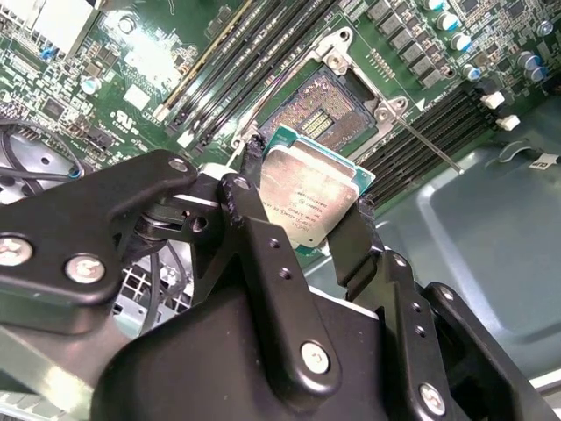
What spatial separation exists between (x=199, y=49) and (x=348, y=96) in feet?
0.308

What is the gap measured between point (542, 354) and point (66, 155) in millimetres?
297

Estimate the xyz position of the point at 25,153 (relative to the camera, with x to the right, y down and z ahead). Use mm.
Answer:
(-186, -41, 252)

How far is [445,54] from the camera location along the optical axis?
0.202 metres

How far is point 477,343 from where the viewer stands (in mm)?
97

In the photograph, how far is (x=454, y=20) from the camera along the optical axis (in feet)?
0.606

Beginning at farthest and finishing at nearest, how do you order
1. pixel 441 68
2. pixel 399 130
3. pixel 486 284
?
pixel 399 130, pixel 441 68, pixel 486 284

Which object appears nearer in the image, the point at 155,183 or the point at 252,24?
the point at 155,183

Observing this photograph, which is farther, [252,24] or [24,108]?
[24,108]

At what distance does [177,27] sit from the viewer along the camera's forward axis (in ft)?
0.645

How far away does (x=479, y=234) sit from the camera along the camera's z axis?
0.659 feet

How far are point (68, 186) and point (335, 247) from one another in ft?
0.341

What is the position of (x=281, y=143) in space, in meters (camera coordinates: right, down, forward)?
(0.001, -0.027, 0.144)

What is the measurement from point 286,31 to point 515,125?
161 mm

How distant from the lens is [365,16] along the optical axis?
0.628ft

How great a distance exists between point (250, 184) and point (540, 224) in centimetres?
15.9

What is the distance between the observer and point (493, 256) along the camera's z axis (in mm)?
186

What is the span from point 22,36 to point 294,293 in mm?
230

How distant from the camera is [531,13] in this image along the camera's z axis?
0.190 metres

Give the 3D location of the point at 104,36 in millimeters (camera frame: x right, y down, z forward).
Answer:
(-101, -100, 199)

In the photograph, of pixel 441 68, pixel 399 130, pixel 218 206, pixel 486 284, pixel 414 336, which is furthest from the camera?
pixel 399 130

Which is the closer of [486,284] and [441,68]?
[486,284]

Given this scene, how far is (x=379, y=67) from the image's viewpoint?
0.207 meters
